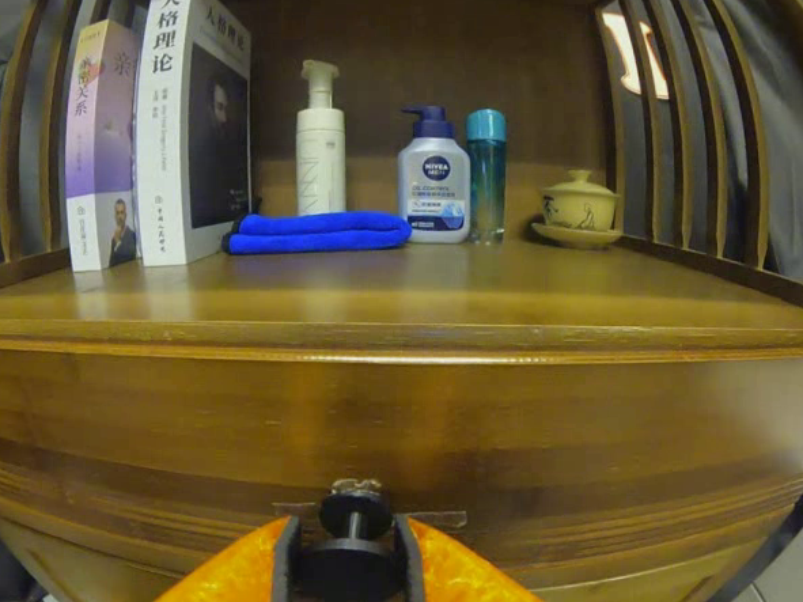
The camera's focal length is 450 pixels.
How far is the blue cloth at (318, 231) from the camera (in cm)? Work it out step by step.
Physical span: about 13.6 cm
Edges: (227, 235), (410, 229)
Span in the image = sqrt((410 - 227)^2 + (235 - 229)^2) = 183 px
Depth = focal length * physical span / span in the image = 450 * 13.6 / 183 = 33.4 cm
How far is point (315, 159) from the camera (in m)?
0.356
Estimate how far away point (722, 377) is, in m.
0.135
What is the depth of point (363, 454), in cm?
15.4
